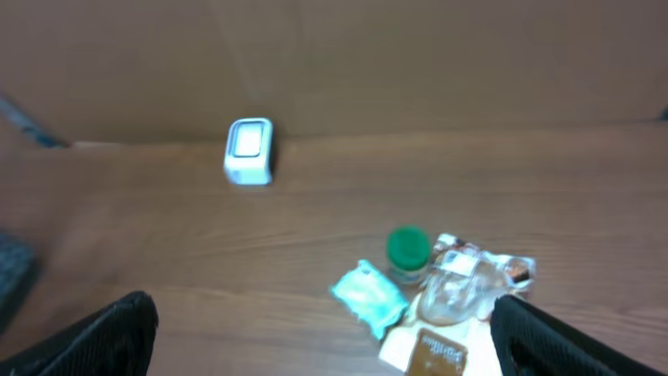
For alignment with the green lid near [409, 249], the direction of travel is right.
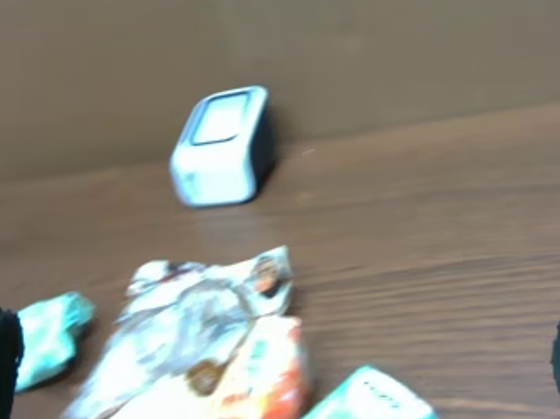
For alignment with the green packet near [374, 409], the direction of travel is right.
